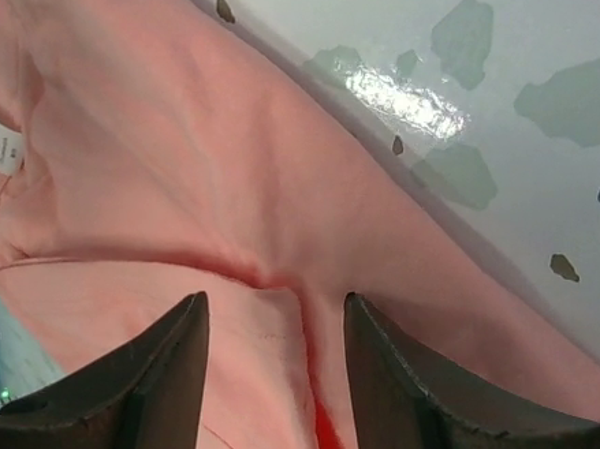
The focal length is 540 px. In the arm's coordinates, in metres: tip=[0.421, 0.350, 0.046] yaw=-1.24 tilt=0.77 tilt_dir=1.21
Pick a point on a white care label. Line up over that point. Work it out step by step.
White care label: at (3, 141)
Spot straight below the gripper: (304, 283)
Offset right in the image: about -0.173 m
Offset up in the image: about 0.018 m
Image right, in the arm's axes = (cos(yaw), sin(yaw)) = (cos(-1.24), sin(-1.24)) = (0.325, -0.946)
Image up, in the arm's axes = (-sin(yaw), cos(yaw)) = (0.946, 0.325)
Move = offset right * image right + offset up * image up = -0.173 * (0.325, -0.946) + 0.018 * (0.946, 0.325) = (-0.039, 0.170) m
New position = tip + move = (0.421, 0.350) + (-0.039, 0.170) = (0.382, 0.520) m
Distance to move = sqrt((-0.039)^2 + 0.170^2) = 0.174 m
Lined up before the move (within 0.02 m)? 0.174 >= 0.02, so no
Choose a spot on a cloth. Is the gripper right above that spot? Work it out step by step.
Cloth: at (182, 172)
Spot straight below the gripper: (304, 283)
Offset right in the image: about -0.046 m
Offset up in the image: about 0.026 m
Image right, in the arm's axes = (cos(yaw), sin(yaw)) = (cos(-1.24), sin(-1.24)) = (0.325, -0.946)
Image up, in the arm's axes = (-sin(yaw), cos(yaw)) = (0.946, 0.325)
Move = offset right * image right + offset up * image up = -0.046 * (0.325, -0.946) + 0.026 * (0.946, 0.325) = (0.010, 0.052) m
New position = tip + move = (0.421, 0.350) + (0.010, 0.052) = (0.431, 0.402) m
Distance to move = sqrt(0.010^2 + 0.052^2) = 0.053 m
Lined up (within 0.02 m)? 0.053 >= 0.02, so no
